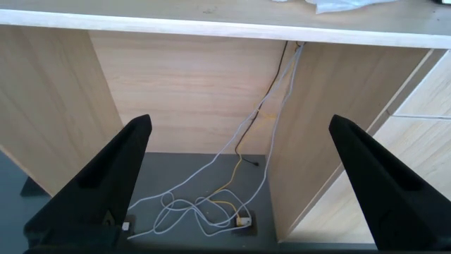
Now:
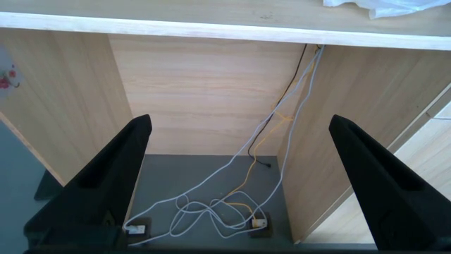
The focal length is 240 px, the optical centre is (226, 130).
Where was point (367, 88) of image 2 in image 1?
[339, 86]
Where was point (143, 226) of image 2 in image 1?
[127, 223]
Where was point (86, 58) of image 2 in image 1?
[62, 55]
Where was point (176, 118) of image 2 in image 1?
[162, 116]
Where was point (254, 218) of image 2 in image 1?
[238, 216]
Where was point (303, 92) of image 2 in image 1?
[286, 90]
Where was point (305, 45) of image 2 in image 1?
[286, 43]
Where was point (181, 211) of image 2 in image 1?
[166, 208]
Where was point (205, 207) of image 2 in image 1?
[190, 205]
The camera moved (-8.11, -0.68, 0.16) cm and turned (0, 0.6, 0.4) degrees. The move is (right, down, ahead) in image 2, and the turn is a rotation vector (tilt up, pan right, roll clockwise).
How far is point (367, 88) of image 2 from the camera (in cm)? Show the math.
Same point in image 1: (339, 86)
Lens distortion: small
Corrected for the turn = (339, 86) rotated by (0, -0.6, -0.4) degrees = (336, 85)
Parallax in x = 336 - 367 = -31 px
Pixels from centre = 336 - 226 = 110 px
Depth = (focal length * move right - pixels from centre * move ahead) / parallax = (240 * (-8.11) - 110 * 0.16) / (-31) = (-1946.4 - 17.6) / (-31) = -1964 / (-31) = 63.4 cm
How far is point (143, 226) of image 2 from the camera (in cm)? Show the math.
Same point in image 1: (127, 223)
Lens distortion: small
Corrected for the turn = (127, 223) rotated by (0, -0.6, -0.4) degrees = (125, 224)
Parallax in x = 125 - 143 = -18 px
Pixels from centre = 125 - 226 = -101 px
Depth = (focal length * move right - pixels from centre * move ahead) / parallax = (240 * (-8.11) - (-101) * 0.16) / (-18) = (-1946.4 - (-16.16)) / (-18) = -1930.24 / (-18) = 107.2 cm
